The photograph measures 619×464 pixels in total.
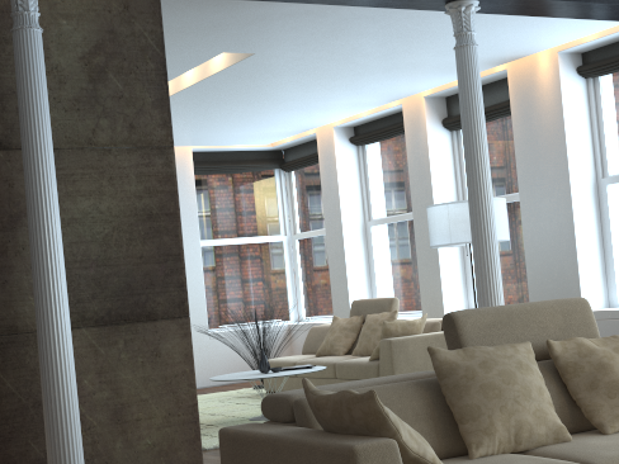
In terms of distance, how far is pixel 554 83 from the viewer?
1013 centimetres

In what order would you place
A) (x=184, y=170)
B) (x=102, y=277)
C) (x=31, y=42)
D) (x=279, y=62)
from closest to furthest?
1. (x=31, y=42)
2. (x=102, y=277)
3. (x=279, y=62)
4. (x=184, y=170)

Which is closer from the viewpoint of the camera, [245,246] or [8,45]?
[8,45]

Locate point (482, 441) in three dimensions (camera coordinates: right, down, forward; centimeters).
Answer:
(66, 80, 425)

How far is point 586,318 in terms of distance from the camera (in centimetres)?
501

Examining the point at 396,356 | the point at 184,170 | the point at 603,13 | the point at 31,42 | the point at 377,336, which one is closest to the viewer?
the point at 31,42

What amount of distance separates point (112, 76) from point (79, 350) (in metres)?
1.58

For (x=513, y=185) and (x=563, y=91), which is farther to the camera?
(x=513, y=185)

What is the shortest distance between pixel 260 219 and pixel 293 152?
0.99 meters

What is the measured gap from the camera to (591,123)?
10209mm

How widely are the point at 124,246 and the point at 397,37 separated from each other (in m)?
3.39

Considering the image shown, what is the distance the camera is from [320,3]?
283 inches

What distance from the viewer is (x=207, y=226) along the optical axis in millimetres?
14588

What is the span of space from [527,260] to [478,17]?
2.95 m

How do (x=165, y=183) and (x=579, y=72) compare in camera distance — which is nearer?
(x=165, y=183)

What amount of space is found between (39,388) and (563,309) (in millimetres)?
2887

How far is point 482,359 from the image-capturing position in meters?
4.47

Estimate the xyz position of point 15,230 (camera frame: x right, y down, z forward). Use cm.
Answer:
(-160, -1, 614)

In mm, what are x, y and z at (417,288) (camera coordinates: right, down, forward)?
(1226, 639, 12683)

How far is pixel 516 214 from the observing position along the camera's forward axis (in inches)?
440

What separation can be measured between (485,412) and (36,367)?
283cm

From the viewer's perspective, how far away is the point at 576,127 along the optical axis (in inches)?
398

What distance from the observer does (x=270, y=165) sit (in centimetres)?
1494
